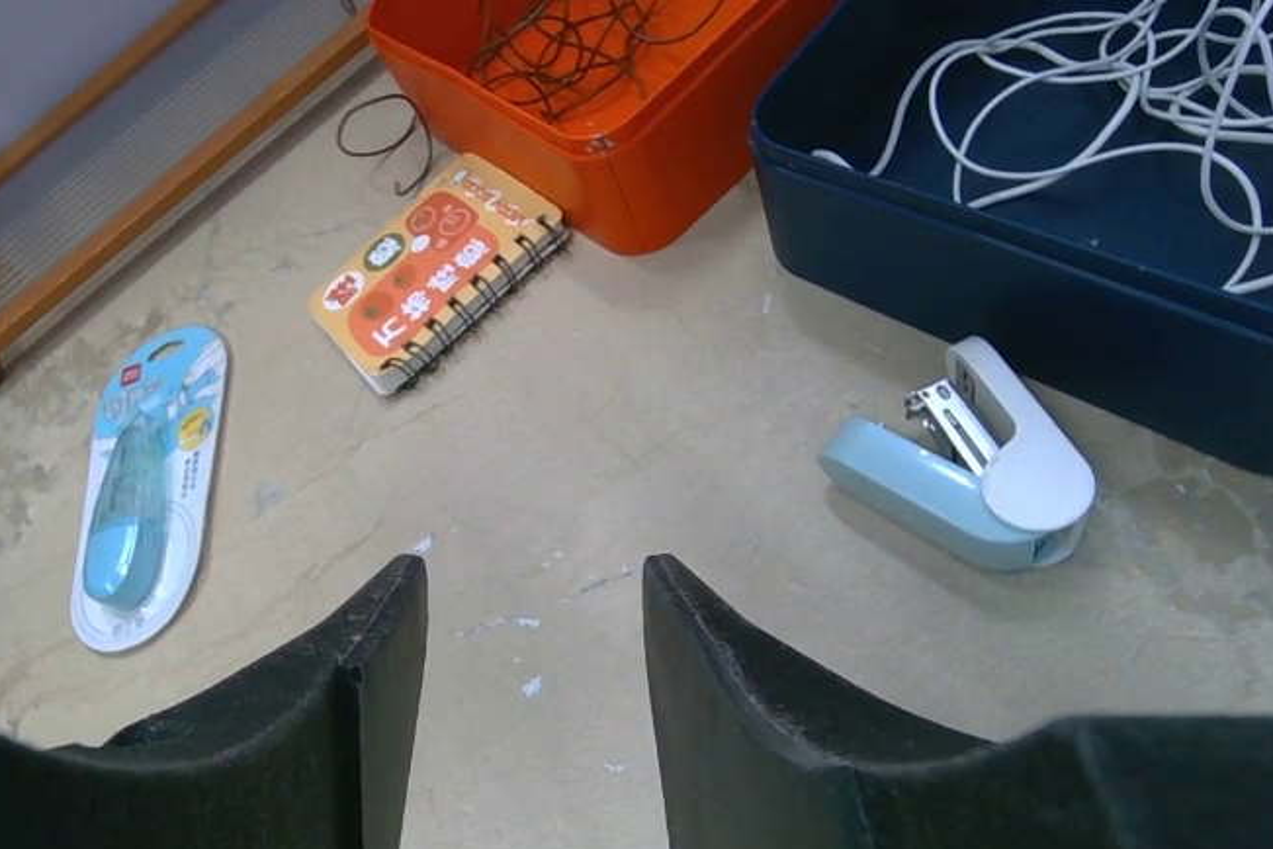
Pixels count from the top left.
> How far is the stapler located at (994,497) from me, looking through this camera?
0.218 meters.
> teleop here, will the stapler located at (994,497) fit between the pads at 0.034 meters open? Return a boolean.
False
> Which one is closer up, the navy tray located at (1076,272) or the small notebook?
The navy tray.
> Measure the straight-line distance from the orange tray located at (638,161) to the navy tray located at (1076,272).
0.146 meters.
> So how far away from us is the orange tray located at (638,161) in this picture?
0.298 meters.
